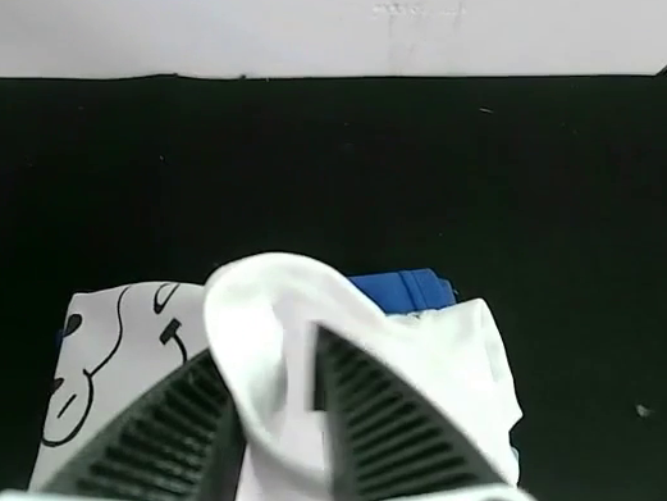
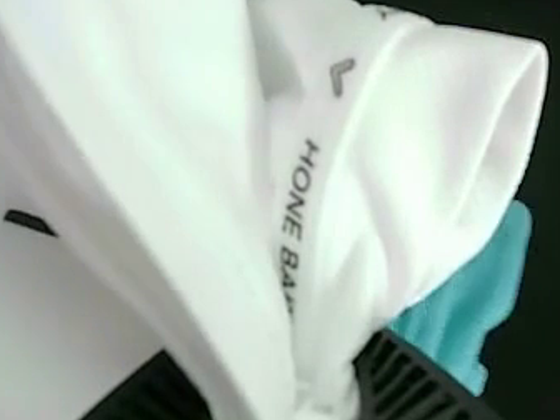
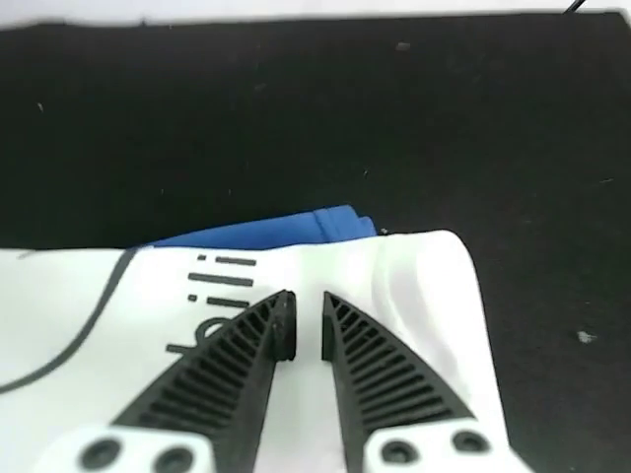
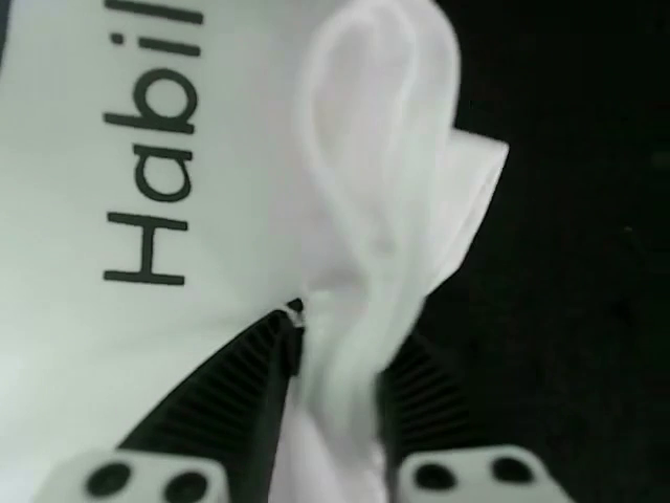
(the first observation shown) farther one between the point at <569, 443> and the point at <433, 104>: The point at <433, 104>.
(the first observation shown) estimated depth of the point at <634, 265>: 0.361 m.
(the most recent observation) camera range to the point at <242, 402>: 0.108 m.
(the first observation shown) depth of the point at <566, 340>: 0.333 m.
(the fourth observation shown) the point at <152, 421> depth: 0.101 m.
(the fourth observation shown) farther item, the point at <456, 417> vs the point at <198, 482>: The point at <456, 417>.
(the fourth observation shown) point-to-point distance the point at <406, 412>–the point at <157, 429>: 0.053 m.
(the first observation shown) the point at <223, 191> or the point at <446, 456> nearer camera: The point at <446, 456>.
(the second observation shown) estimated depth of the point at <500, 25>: 0.275 m.
